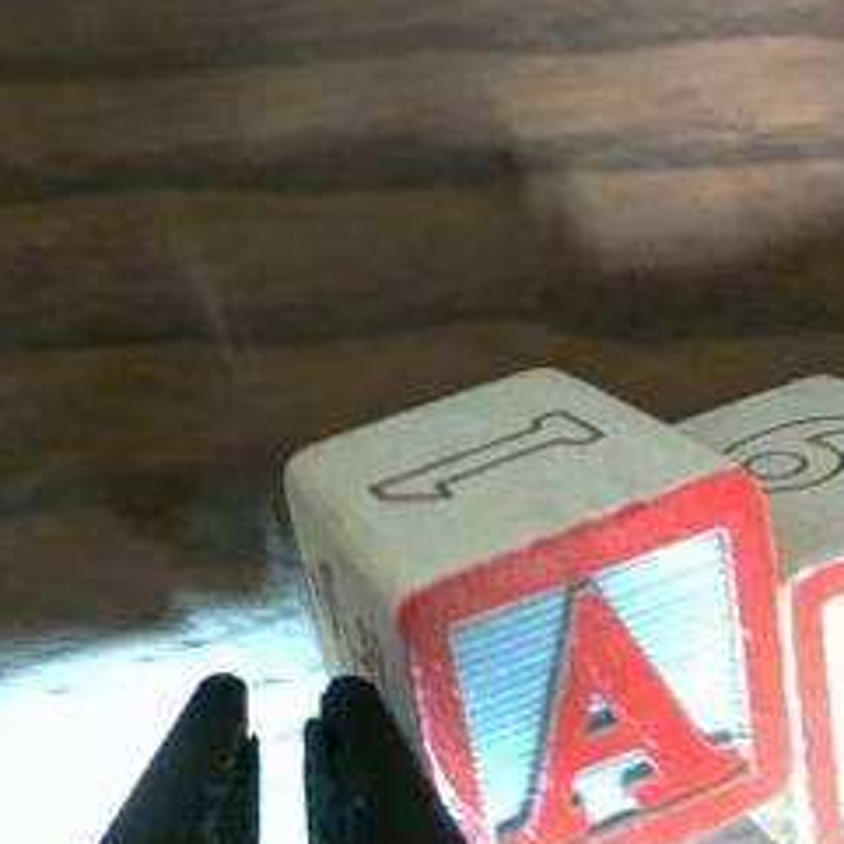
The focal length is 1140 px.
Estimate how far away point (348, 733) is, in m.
0.082
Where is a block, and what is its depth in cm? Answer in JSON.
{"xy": [534, 537], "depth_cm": 8.2}
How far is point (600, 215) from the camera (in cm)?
10.9
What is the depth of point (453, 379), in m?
0.109
